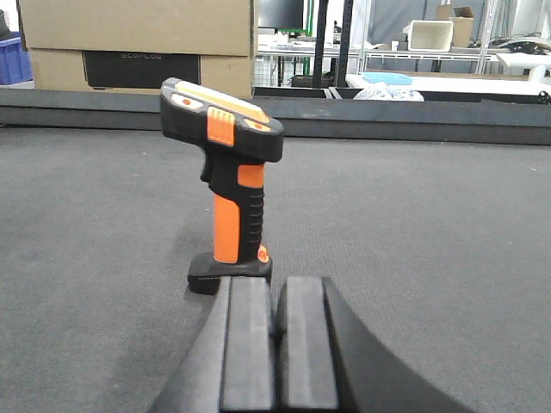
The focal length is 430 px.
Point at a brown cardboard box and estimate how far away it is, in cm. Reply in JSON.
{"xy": [215, 27], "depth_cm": 89.2}
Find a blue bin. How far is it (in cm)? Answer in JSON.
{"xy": [15, 70], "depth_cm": 164.9}
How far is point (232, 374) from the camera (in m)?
0.081
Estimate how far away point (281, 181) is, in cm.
67.1
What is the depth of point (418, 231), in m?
0.523
